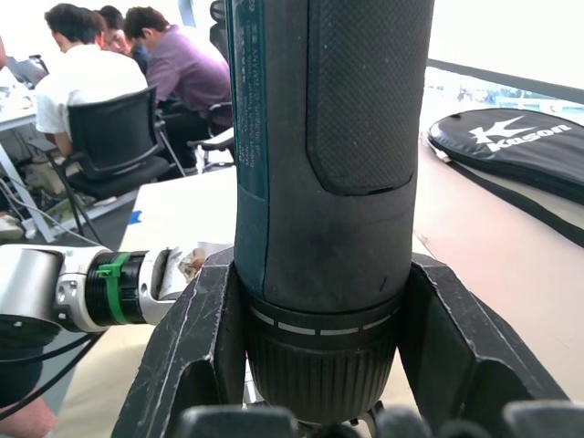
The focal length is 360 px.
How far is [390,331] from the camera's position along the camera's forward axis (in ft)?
0.254

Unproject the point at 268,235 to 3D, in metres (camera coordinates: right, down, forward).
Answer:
(-0.005, 0.004, 0.068)

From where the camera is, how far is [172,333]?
62 millimetres

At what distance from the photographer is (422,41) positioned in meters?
0.061

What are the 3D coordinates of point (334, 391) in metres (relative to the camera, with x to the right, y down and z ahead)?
(0.009, 0.039, 0.078)

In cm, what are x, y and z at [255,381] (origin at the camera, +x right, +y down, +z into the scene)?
(-1.0, 4.2, 9.0)

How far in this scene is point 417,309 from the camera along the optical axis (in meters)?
0.075

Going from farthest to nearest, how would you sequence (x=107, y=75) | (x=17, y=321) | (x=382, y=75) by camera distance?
(x=107, y=75) > (x=17, y=321) > (x=382, y=75)

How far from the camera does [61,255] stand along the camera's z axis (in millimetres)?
298

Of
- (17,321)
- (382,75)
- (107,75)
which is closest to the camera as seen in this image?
(382,75)

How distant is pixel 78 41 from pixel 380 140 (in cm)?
163.6

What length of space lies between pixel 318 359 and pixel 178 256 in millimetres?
252

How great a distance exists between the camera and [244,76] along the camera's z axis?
6.2 cm

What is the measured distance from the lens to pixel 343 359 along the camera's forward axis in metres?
0.074

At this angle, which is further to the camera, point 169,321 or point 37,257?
point 37,257

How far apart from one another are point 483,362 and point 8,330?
1.073ft

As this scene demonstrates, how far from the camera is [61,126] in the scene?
1.323 meters

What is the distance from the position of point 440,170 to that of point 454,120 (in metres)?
0.170

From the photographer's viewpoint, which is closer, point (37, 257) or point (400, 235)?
point (400, 235)

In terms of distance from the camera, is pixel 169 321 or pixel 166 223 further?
pixel 166 223

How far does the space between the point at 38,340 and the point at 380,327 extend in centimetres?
31.5

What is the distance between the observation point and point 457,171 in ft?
1.925

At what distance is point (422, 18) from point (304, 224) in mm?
40
